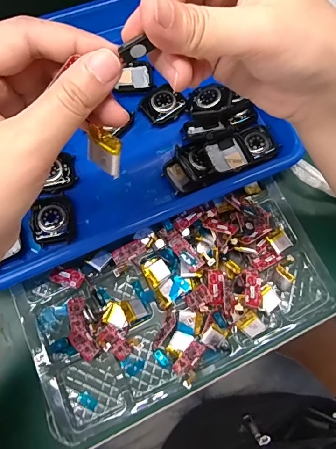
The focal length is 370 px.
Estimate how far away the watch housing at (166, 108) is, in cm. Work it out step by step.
Opposite edges: (149, 120), (181, 93)
Physical size ~ 4.2 cm
Size in the image = sqrt((181 - 149)**2 + (120 - 93)**2) = 42 px
Distance from the camera = focal length * physical size / size in the image = 370 * 4.2 / 42 = 37.0 cm
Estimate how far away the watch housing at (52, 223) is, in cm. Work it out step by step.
Opposite edges: (52, 195), (52, 244)
Physical size ~ 4.3 cm
Size in the image = 244 - 195 = 49 px
Distance from the camera = focal length * physical size / size in the image = 370 * 4.3 / 49 = 32.5 cm
